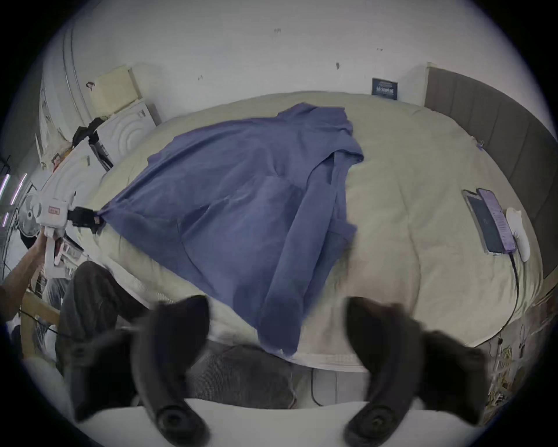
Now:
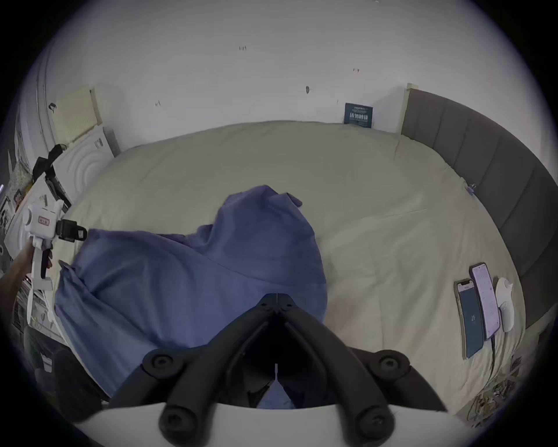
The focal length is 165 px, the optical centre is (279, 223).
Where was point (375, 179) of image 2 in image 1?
[392, 124]
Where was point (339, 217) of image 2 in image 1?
[362, 136]
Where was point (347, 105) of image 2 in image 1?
[374, 80]
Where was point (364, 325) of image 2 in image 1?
[385, 187]
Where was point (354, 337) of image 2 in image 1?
[378, 191]
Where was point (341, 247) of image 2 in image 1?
[364, 149]
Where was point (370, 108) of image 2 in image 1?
[395, 83]
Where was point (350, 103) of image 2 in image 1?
[377, 78]
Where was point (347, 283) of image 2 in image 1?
[369, 164]
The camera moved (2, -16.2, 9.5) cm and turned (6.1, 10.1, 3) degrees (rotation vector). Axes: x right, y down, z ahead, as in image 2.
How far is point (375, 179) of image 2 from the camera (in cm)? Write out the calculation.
Match in image 1: (392, 124)
Lens distortion: too large to triangulate
Estimated depth ≈ 34.1 cm
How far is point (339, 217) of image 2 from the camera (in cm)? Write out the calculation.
Match in image 1: (362, 136)
Lens distortion: too large to triangulate
Estimated depth ≈ 27.1 cm
